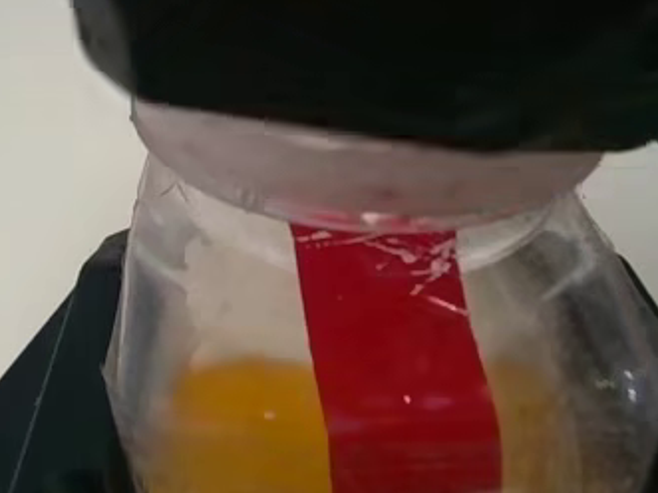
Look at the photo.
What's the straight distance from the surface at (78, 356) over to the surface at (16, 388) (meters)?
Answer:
0.006m
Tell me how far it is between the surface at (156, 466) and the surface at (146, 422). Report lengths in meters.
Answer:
0.003m
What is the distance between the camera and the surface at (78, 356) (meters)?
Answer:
0.067m
